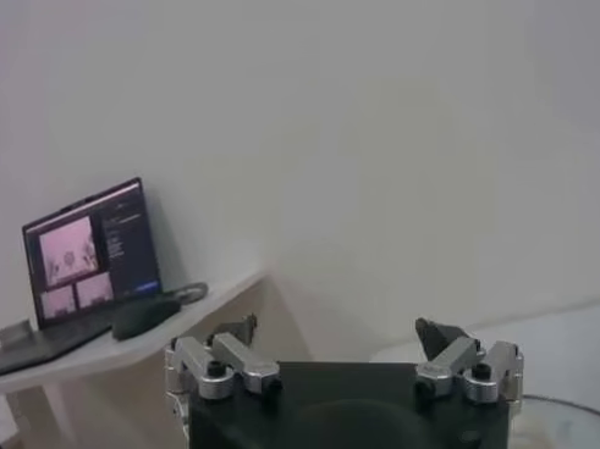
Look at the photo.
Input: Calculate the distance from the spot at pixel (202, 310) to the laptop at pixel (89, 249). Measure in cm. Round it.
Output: About 44cm, straight-line.
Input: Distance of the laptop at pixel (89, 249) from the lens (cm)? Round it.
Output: The laptop at pixel (89, 249) sits about 91cm away.
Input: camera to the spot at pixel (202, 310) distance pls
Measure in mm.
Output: The spot at pixel (202, 310) sits about 604mm away.
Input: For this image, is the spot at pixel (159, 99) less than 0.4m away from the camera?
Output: No
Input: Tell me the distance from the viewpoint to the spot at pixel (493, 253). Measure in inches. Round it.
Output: It's 26in away.
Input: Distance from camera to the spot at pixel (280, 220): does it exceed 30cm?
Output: Yes
